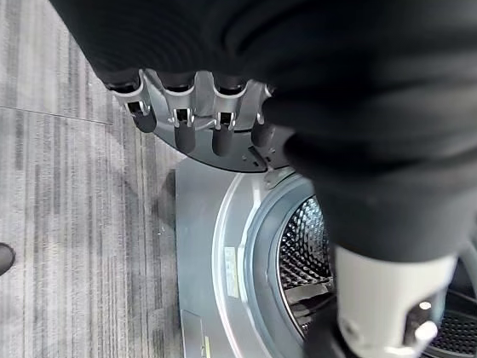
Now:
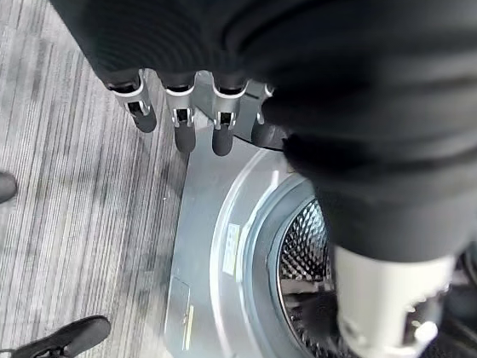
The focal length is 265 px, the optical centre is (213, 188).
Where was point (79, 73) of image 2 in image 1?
[58, 135]
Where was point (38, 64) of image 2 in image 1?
[18, 134]
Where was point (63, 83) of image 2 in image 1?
[43, 147]
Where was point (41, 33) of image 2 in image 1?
[16, 104]
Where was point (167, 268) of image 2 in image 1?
[175, 303]
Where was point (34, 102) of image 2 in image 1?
[19, 170]
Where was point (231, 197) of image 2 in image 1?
[221, 221]
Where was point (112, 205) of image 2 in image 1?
[110, 252]
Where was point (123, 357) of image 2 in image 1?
out of view
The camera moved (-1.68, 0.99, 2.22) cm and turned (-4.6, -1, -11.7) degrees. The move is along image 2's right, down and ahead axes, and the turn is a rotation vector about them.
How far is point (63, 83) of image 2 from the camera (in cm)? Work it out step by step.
In image 1: (43, 147)
Lens distortion: small
With the camera's turn undone = (43, 147) rotated by (4.6, 1, 11.7) degrees = (60, 92)
Disparity in y = 92 - 83 = 9 px, too small to triangulate
Depth: about 52.5 cm
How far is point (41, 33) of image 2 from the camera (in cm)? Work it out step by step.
In image 1: (16, 104)
Lens distortion: small
With the camera's turn undone = (16, 104) rotated by (4.6, 1, 11.7) degrees = (40, 42)
Disparity in y = 42 - 33 = 9 px, too small to triangulate
Depth: about 50.2 cm
